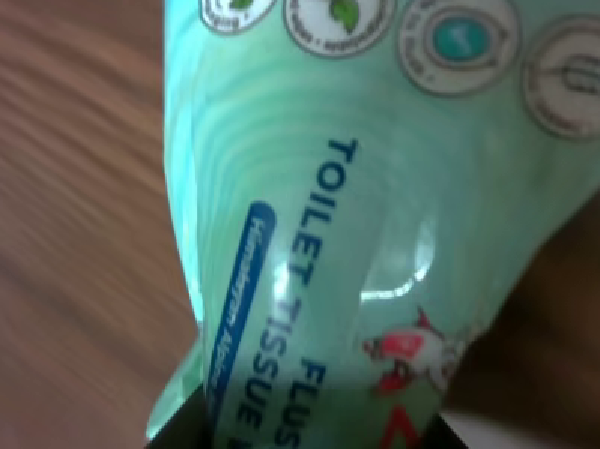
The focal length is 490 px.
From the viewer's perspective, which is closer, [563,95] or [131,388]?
[563,95]

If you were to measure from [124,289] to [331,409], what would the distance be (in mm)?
81

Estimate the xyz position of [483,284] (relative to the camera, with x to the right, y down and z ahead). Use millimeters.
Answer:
(26, 9, 69)

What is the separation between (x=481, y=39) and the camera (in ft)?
0.205

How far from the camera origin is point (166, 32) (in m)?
0.106

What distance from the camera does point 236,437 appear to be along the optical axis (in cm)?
7.0

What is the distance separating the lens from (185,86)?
7.9cm

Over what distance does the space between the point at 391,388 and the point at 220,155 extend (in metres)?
0.041

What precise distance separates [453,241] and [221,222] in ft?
0.107

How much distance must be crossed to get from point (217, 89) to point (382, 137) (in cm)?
2.6

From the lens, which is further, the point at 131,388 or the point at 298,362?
the point at 131,388

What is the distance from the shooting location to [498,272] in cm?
7.1

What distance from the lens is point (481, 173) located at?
0.066 m

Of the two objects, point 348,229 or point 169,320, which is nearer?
point 348,229

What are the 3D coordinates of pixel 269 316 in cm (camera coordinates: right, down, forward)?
(-0.4, 1.2, 6.6)

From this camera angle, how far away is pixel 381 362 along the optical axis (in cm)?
6.5

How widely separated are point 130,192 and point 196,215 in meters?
0.050

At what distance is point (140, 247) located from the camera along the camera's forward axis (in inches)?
4.87

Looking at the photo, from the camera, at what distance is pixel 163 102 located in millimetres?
111

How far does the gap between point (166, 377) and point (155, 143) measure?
0.062 metres

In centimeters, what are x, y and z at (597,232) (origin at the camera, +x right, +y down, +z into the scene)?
(4.9, 0.1, 7.9)
